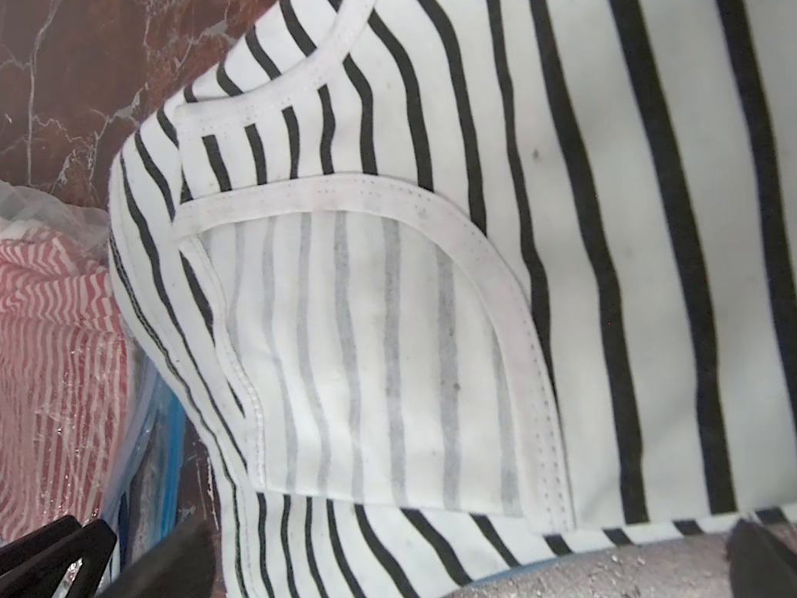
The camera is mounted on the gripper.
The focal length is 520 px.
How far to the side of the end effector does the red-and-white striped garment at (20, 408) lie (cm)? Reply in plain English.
Best guess: 28.1cm left.

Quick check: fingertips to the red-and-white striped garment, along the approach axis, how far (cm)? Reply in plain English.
18.7cm in the pointing direction.

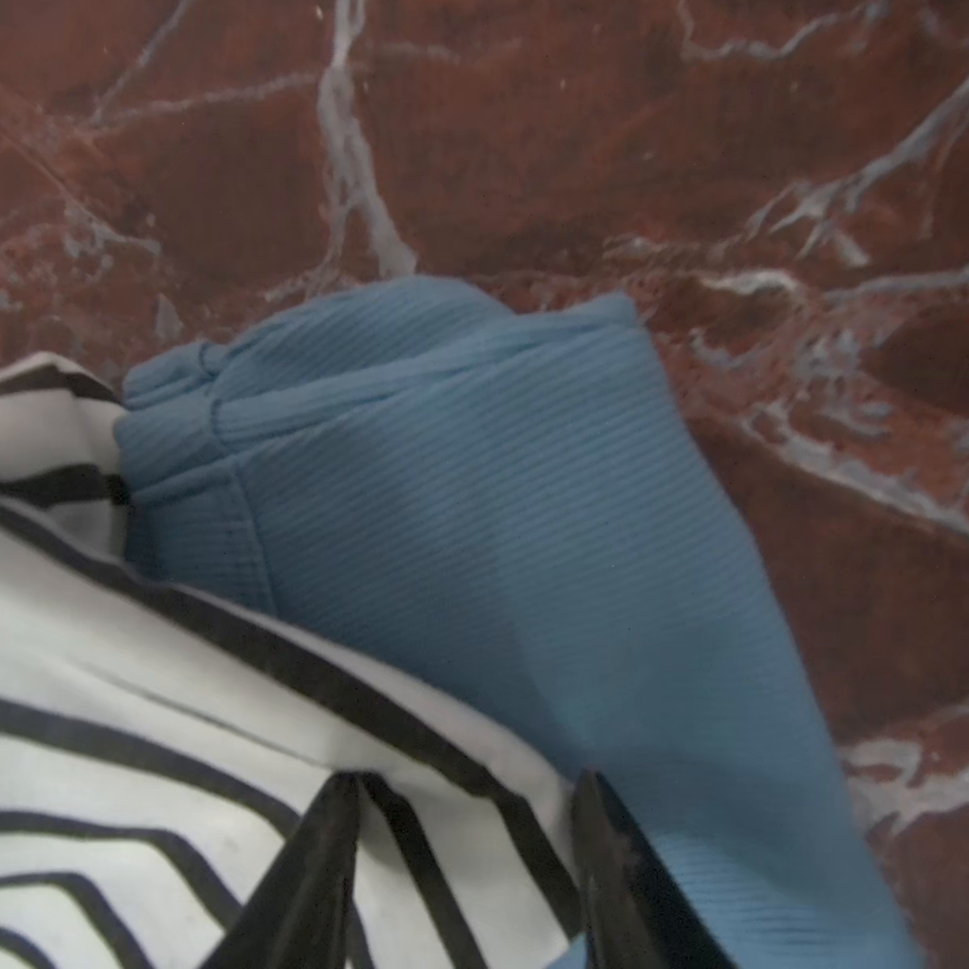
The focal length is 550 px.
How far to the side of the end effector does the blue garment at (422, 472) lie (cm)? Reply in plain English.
Best guess: 0.6cm left.

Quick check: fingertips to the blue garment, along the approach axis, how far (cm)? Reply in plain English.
1.1cm in the pointing direction.

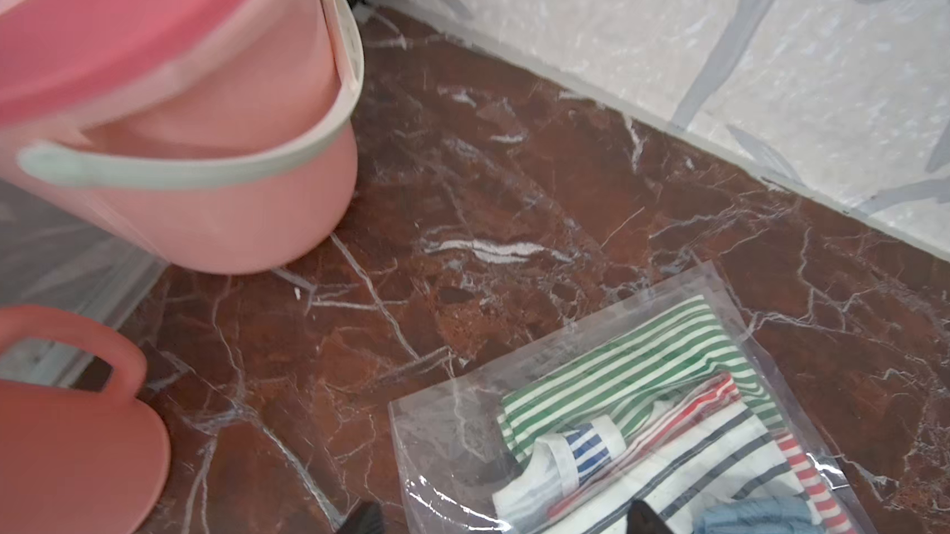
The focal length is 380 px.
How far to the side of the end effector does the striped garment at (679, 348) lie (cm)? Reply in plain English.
Best guess: 13.5cm right.

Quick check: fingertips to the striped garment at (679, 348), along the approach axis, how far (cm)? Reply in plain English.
17.8cm in the pointing direction.

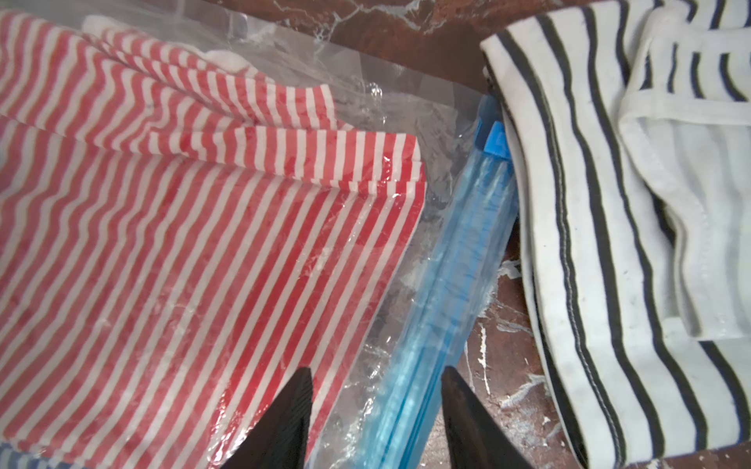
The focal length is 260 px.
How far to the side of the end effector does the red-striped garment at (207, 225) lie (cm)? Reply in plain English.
Best guess: 8.2cm left.

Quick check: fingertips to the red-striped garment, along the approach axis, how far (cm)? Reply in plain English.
5.5cm in the pointing direction.

